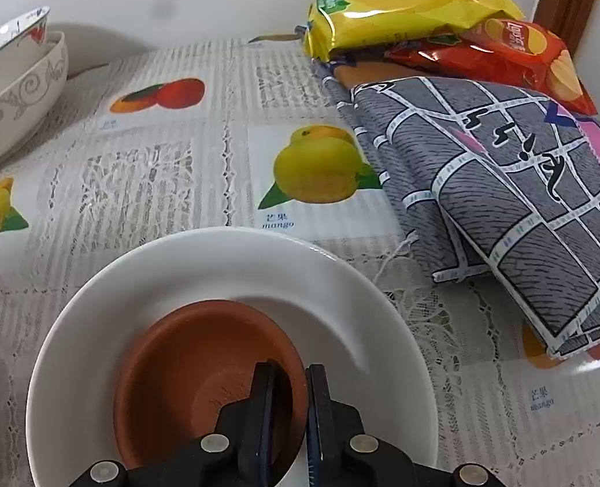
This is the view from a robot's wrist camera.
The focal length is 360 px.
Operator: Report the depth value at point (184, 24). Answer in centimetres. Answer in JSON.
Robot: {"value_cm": 32.9}
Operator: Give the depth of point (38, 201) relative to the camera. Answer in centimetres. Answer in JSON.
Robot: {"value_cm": 19.7}
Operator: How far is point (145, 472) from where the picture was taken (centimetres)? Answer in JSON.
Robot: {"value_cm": 6.4}
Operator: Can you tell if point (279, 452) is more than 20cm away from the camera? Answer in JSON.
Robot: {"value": false}
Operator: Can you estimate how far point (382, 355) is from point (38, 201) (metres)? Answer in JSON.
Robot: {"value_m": 0.236}
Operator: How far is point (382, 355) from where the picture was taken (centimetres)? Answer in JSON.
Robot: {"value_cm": 9.8}
